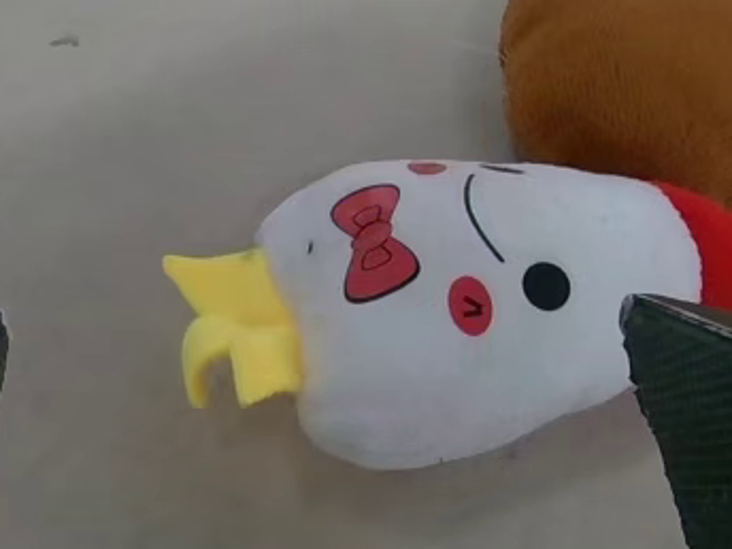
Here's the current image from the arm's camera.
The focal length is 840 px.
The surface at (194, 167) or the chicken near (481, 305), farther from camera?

the surface at (194, 167)

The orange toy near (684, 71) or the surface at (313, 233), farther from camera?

the orange toy near (684, 71)

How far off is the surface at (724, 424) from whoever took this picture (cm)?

9 cm

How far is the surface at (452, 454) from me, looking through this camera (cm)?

16 cm

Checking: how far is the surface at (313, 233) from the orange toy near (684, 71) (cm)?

9 cm

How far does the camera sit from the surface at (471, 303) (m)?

0.15 m

